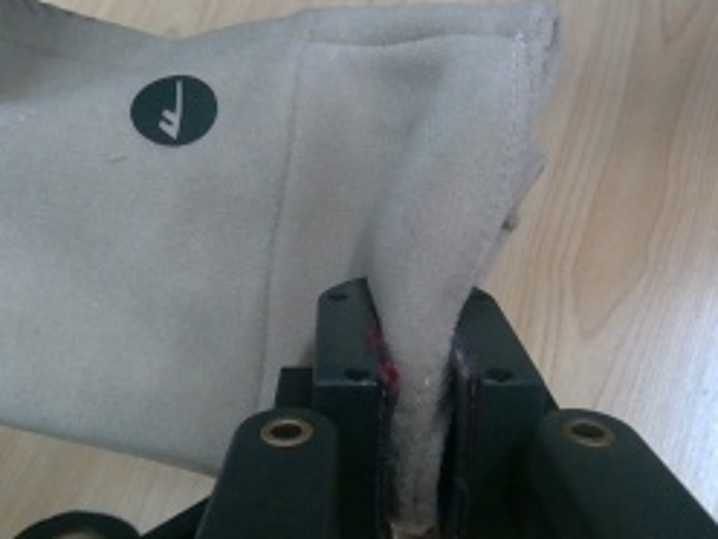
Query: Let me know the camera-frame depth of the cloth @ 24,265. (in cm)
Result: 12.8 cm
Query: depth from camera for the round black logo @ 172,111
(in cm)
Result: 14.7 cm
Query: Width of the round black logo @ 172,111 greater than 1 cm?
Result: Yes
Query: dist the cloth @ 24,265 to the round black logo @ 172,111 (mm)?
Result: 49 mm
